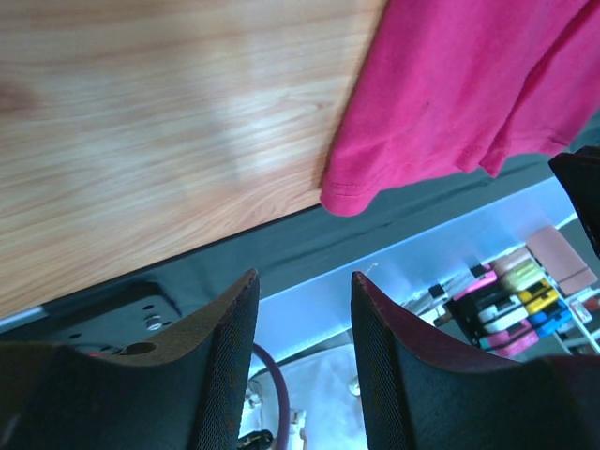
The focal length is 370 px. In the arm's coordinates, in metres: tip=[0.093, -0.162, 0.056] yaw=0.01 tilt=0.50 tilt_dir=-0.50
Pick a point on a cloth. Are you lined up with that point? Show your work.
Cloth: at (470, 84)
Going straight down, the gripper lands at: (256, 181)
Offset right in the image ≈ 0.101 m
Offset up in the image ≈ 0.027 m
Image right, in the arm's axes = (cos(yaw), sin(yaw)) = (cos(0.01), sin(0.01)) = (1.000, 0.010)
Image up, in the arm's axes = (-sin(yaw), cos(yaw)) = (-0.010, 1.000)
Move = offset right × image right + offset up × image up = 0.101 × (1.000, 0.010) + 0.027 × (-0.010, 1.000) = (0.101, 0.028) m
Target = tip + move = (0.093, -0.162) + (0.101, 0.028) = (0.194, -0.134) m
Length of the move = √(0.101² + 0.028²) = 0.105 m
Lined up (within 0.02 m)? 0.105 ≥ 0.02, so no
